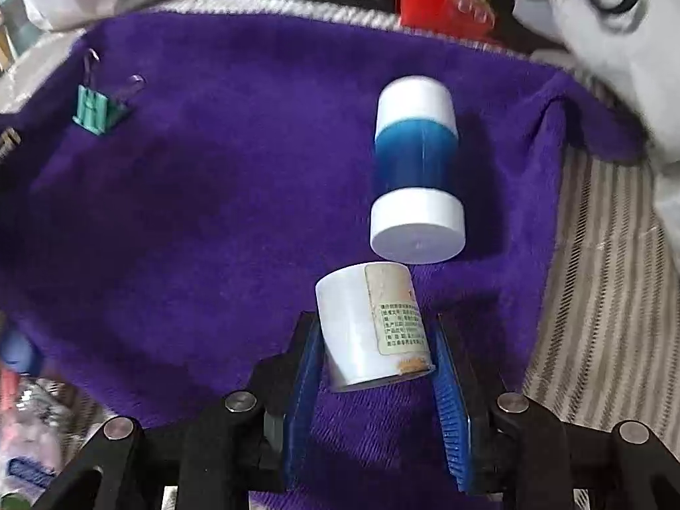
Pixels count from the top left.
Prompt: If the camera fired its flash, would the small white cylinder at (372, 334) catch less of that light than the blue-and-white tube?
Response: no

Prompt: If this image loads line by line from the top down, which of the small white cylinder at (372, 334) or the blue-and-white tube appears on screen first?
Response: the blue-and-white tube

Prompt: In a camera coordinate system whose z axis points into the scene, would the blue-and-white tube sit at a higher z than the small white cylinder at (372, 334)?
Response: yes

